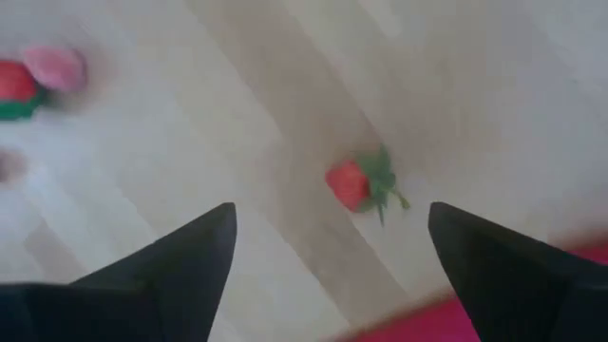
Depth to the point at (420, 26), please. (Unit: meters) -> 0.156 meters
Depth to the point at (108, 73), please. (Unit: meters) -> 0.214 meters
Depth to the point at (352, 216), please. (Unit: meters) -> 0.193 meters
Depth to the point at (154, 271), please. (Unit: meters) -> 0.062 meters
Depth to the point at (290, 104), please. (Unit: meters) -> 0.185 meters
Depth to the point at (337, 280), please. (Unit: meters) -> 0.209 meters
